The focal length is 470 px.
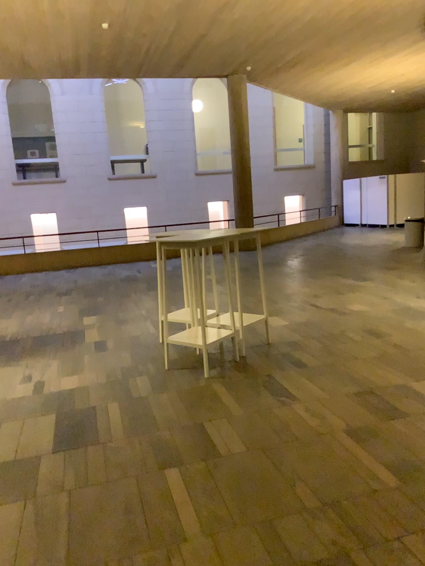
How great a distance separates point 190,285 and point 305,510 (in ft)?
8.16

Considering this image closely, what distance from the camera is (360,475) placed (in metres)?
2.44

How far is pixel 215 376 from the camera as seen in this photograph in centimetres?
397

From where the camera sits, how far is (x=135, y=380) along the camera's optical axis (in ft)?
13.1

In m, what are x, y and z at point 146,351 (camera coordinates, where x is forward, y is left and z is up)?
(4.72, 0.66, -0.75)

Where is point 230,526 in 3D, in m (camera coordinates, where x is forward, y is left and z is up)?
(2.13, -0.08, -1.13)

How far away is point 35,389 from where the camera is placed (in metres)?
3.97

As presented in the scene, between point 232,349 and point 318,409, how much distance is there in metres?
1.37

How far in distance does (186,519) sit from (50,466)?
0.98m

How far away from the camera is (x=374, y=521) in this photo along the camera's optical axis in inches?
82.6

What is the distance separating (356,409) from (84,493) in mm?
1822

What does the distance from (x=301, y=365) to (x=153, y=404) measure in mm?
1363

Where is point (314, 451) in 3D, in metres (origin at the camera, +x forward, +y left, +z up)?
(2.71, -0.59, -1.01)

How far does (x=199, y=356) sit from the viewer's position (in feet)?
14.4

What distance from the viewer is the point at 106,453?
2.85 meters

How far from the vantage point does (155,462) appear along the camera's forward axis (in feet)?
8.89

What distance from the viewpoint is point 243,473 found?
8.33ft
